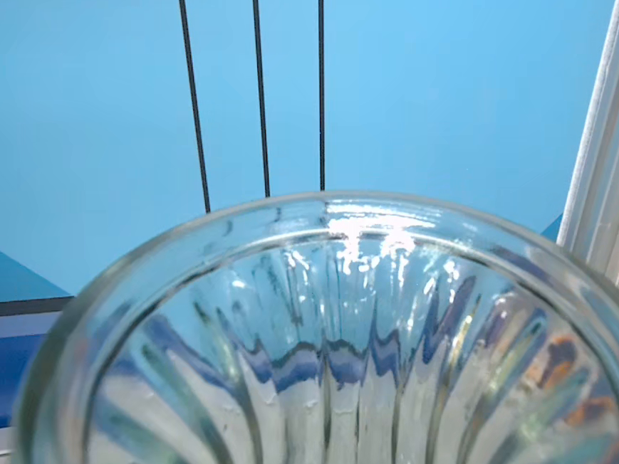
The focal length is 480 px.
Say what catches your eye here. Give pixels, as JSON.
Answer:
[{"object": "empty clear vase", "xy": [348, 418]}]

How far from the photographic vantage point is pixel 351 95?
28.9 centimetres

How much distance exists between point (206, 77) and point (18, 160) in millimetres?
114

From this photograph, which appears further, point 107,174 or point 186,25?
point 107,174

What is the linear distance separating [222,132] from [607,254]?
0.887 feet

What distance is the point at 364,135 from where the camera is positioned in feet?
0.986

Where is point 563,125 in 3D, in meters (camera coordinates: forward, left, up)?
(0.308, -0.173, 0.068)

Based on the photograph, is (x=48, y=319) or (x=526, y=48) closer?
(x=526, y=48)

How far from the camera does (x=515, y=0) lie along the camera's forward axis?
27.1 cm

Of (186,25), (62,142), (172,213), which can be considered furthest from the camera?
(172,213)

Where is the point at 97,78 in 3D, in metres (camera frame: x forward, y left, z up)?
(0.276, 0.112, 0.077)

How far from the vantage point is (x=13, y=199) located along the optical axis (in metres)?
0.302

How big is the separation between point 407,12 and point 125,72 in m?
0.159

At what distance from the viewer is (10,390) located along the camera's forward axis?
36.0 centimetres

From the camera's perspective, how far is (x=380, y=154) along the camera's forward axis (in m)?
0.307

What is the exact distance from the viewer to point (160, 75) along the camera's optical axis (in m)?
0.278

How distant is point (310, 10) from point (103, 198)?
16.1 cm

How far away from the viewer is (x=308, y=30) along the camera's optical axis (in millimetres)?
272
